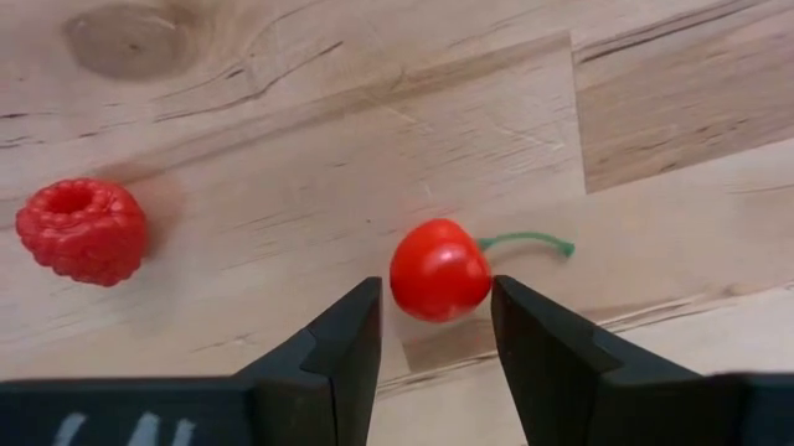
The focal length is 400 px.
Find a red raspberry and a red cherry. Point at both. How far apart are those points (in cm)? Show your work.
Red raspberry: at (82, 232), depth ≈ 8.6 cm
Red cherry: at (439, 269), depth ≈ 10.3 cm
Gap in the image plane ≈ 7.9 cm
Depth gap = 10.3 - 8.6 = 1.7 cm
Total distance = sqrt(gap in the image plane^2 + depth gap^2) = sqrt(7.9^2 + 1.7^2) = 8.1 cm
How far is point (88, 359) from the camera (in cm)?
11.8
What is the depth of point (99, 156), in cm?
9.9
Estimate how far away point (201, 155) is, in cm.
10.1
